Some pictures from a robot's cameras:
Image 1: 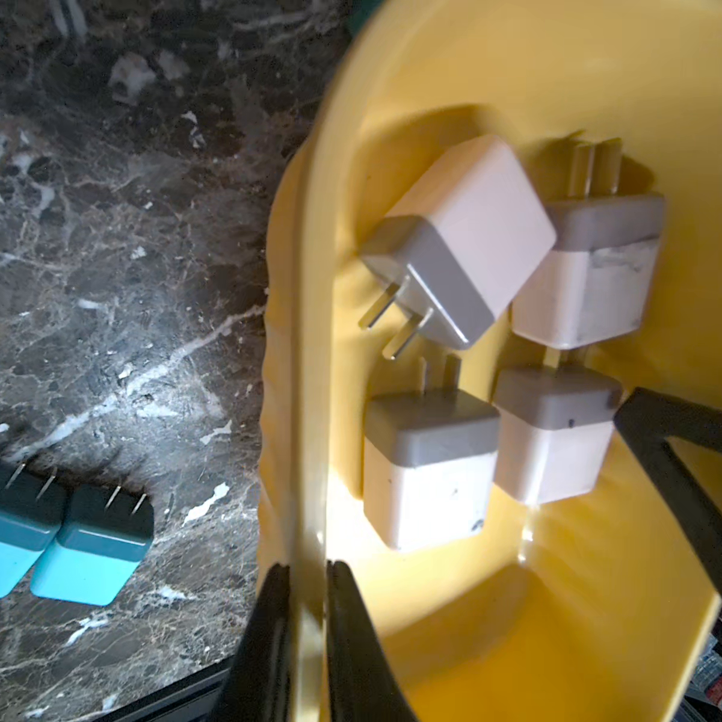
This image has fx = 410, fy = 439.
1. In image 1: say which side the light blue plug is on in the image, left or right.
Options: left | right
left
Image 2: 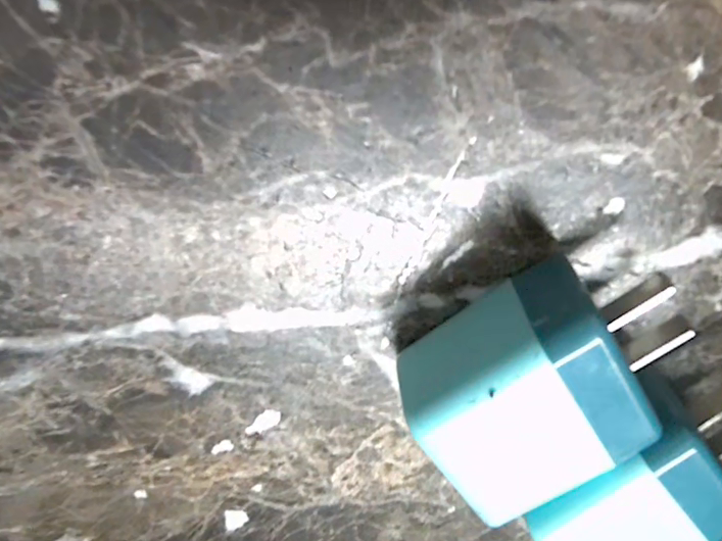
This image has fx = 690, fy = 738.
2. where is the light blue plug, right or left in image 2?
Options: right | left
right
